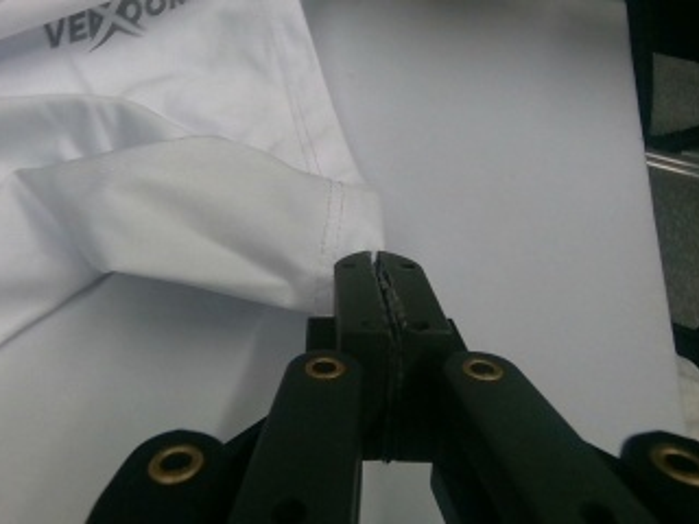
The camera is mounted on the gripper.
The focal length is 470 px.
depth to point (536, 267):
151 mm.
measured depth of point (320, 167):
160 mm.
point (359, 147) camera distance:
170 mm.
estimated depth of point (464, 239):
153 mm.
